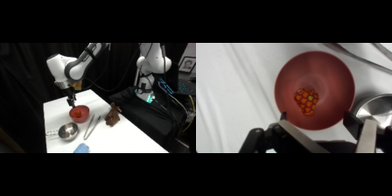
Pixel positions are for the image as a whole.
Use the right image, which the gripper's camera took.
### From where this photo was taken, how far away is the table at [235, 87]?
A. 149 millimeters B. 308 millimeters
B.

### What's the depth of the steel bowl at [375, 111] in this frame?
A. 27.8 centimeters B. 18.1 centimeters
A.

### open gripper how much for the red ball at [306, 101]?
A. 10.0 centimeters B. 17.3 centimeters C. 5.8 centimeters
C.

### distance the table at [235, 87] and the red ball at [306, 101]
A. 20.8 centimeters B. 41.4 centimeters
A.

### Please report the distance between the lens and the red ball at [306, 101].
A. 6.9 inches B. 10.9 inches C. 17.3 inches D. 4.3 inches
B.

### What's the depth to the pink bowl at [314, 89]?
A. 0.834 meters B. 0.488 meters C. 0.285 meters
C.

